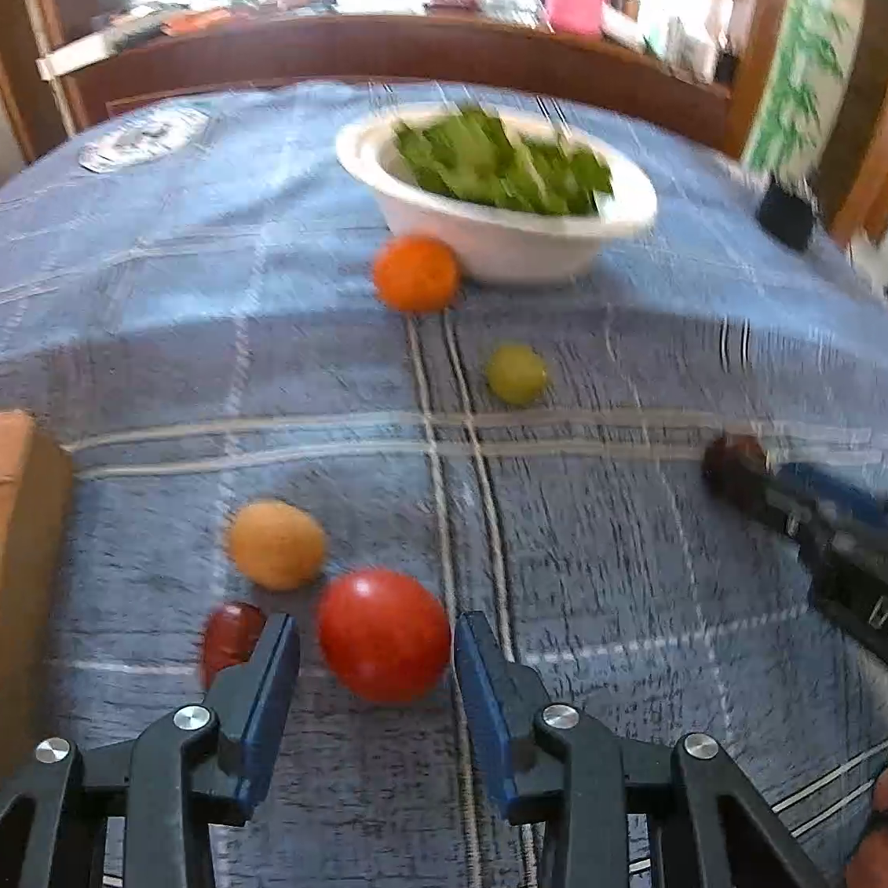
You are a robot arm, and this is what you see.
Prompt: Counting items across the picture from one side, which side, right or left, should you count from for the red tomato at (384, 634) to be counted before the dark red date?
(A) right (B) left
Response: A

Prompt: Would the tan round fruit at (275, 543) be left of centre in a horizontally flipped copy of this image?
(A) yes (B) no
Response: B

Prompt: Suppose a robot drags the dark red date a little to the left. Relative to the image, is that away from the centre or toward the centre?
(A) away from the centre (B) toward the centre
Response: A

